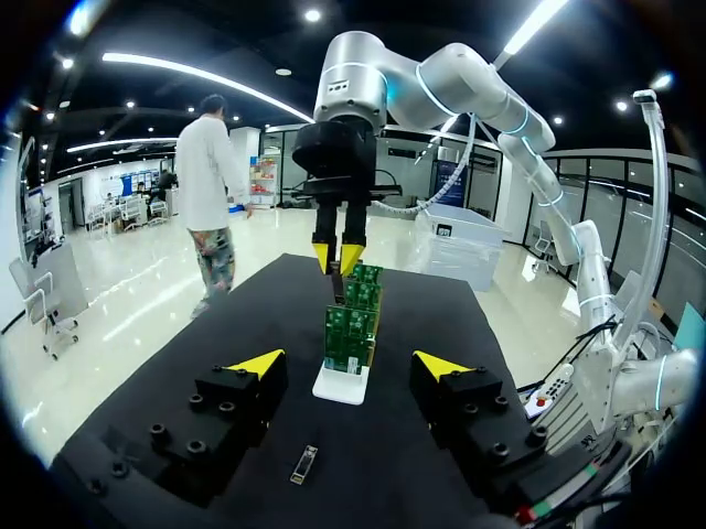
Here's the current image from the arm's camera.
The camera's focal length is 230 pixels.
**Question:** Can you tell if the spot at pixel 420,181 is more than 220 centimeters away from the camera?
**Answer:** yep

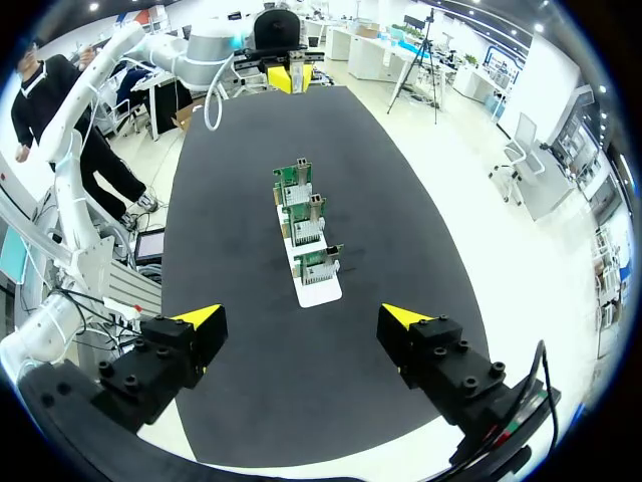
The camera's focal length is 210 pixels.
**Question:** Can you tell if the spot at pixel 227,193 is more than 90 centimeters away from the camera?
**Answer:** nope

